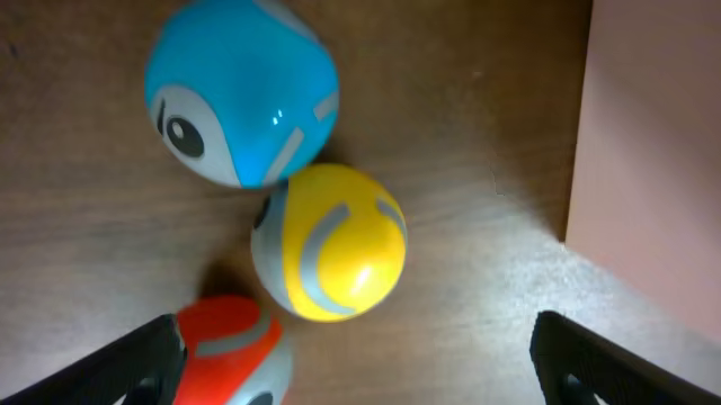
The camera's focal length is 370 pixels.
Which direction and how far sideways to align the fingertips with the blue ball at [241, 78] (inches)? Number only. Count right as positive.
-1.3
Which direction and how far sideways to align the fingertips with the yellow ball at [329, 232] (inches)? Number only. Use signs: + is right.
-0.4
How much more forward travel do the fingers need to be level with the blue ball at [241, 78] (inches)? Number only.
1.4
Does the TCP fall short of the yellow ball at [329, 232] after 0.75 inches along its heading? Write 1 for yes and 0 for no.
1
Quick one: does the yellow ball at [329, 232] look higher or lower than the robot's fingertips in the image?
higher
